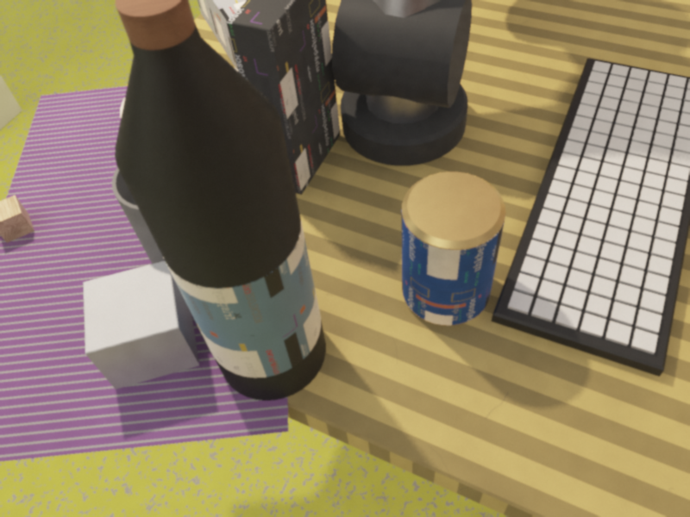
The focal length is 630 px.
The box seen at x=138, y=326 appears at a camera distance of 46.6 cm.
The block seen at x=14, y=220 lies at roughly 59.5 cm from the camera.
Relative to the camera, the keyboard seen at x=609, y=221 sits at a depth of 55.1 cm.
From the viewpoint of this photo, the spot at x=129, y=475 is 137.2 cm away.
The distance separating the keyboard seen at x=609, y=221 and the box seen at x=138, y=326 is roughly 40.3 cm.
